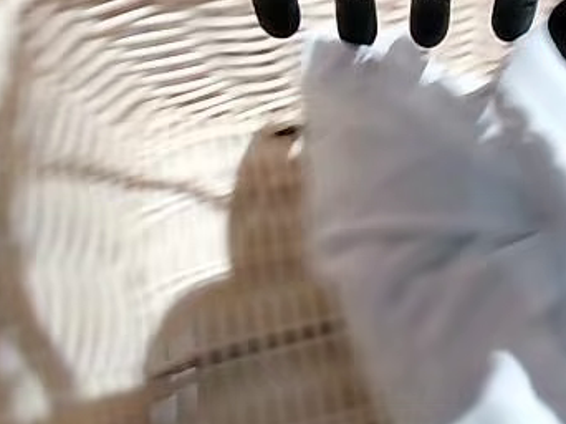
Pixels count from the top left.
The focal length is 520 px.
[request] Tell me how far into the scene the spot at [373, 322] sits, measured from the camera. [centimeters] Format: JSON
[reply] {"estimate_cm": 17.8}
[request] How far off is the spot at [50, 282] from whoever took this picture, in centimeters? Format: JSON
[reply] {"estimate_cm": 15.9}
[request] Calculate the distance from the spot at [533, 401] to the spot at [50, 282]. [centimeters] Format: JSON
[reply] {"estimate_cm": 14.6}
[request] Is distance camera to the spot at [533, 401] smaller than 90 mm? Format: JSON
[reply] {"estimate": false}
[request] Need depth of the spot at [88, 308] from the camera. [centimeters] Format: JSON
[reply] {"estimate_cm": 17.0}
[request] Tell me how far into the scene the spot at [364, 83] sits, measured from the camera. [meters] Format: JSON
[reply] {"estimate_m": 0.199}
